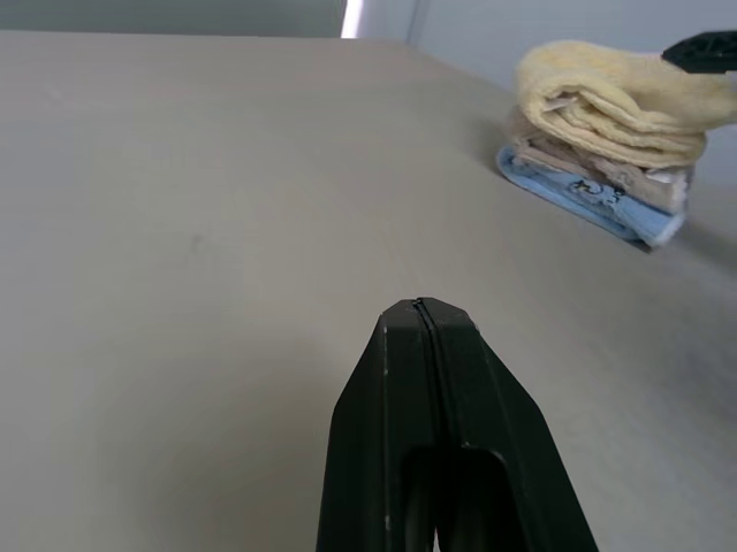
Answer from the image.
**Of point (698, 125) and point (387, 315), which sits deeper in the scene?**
point (698, 125)

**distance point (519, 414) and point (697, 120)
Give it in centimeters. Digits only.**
38.0

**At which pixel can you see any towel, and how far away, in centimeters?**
(610, 97), 35.0 cm

